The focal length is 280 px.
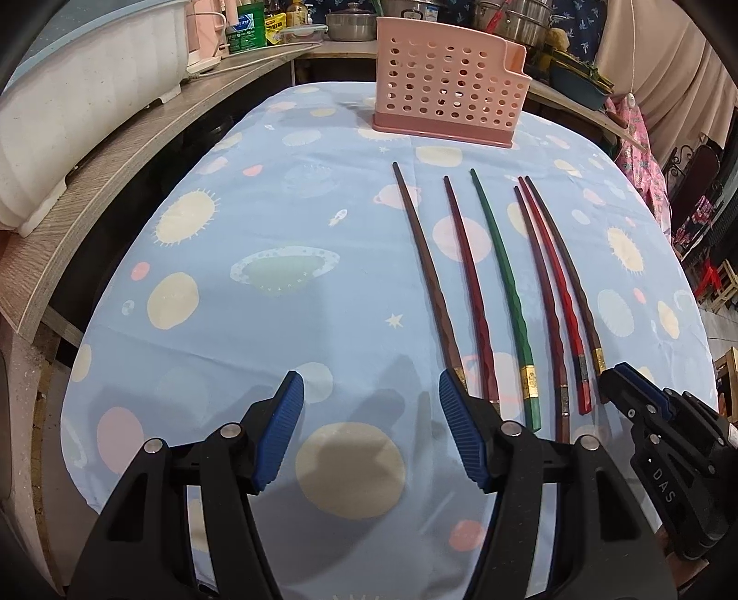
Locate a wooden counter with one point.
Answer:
(120,156)

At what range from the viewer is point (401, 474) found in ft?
0.40

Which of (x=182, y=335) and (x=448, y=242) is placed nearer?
(x=182, y=335)

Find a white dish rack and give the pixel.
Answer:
[78,115]

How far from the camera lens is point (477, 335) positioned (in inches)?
6.38

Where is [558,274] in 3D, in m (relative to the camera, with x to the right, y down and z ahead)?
(0.148, -0.019, 0.187)

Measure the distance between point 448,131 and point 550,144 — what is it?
7.86 inches

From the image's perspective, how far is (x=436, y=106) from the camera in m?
0.26

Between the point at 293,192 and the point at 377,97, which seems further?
the point at 377,97

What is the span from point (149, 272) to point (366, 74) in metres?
0.74

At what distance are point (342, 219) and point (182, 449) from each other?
0.603 feet

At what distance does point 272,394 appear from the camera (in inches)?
5.54

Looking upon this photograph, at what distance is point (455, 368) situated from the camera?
0.492ft

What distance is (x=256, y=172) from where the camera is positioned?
0.24m

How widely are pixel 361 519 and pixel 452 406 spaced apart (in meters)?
0.07

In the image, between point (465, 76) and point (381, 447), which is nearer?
point (381, 447)

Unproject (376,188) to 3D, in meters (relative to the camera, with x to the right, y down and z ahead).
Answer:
(0.005, -0.095, 0.230)

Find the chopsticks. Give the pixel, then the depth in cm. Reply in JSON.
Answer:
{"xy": [511, 292], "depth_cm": 17.7}

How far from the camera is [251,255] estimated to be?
0.19 metres

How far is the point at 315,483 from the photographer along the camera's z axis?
117 mm
